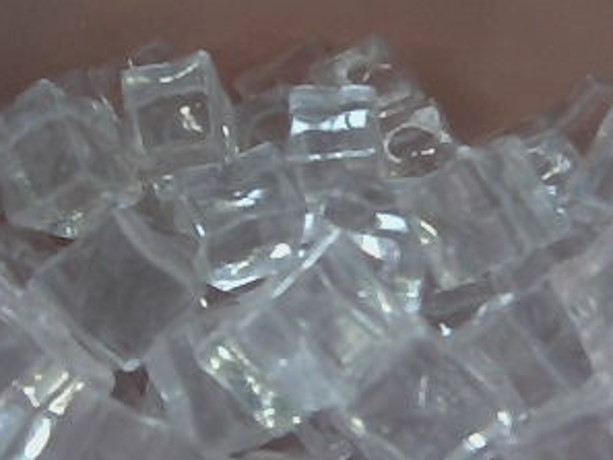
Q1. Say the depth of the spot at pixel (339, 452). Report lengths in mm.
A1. Roughly 155 millimetres.

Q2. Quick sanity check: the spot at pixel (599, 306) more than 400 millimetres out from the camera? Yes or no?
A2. No.

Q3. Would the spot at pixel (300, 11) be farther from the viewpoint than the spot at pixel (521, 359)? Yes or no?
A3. Yes.

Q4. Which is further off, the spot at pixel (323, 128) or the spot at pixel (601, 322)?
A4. The spot at pixel (323, 128).

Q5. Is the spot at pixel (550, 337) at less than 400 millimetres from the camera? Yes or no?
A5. Yes.

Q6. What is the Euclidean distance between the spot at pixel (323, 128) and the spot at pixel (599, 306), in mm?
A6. Roughly 72 millimetres.

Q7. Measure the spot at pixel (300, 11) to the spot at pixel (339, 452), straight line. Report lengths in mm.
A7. Roughly 144 millimetres.

